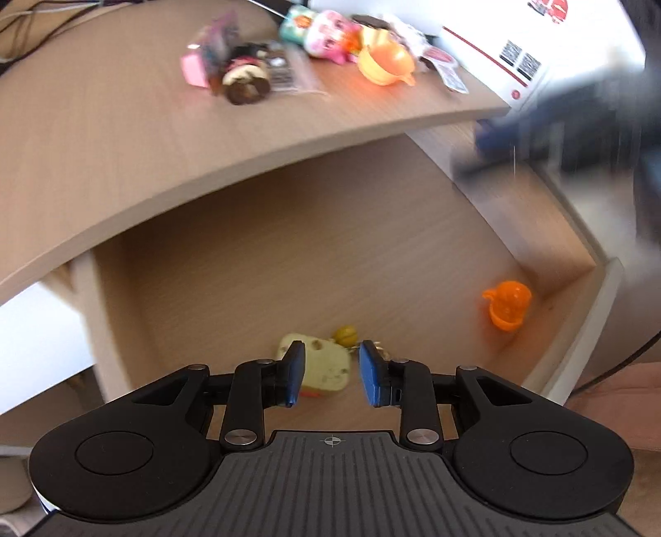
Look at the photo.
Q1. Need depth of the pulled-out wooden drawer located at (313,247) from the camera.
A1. approximately 28cm

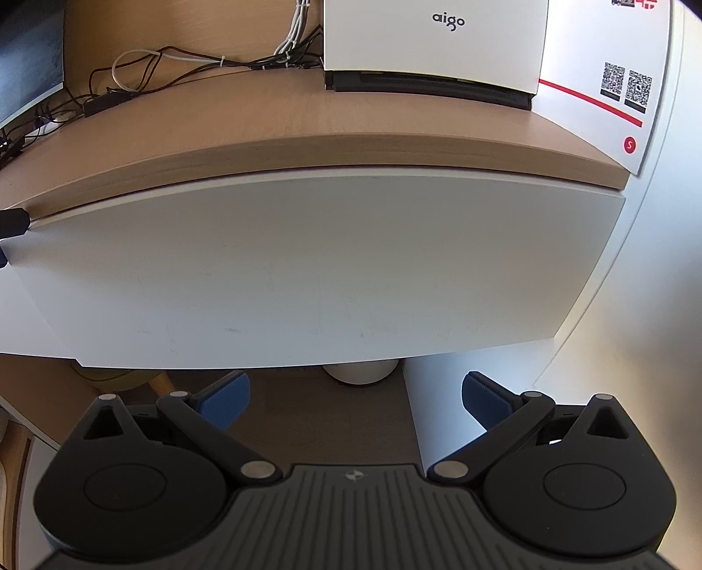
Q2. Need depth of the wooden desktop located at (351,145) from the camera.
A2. approximately 16cm

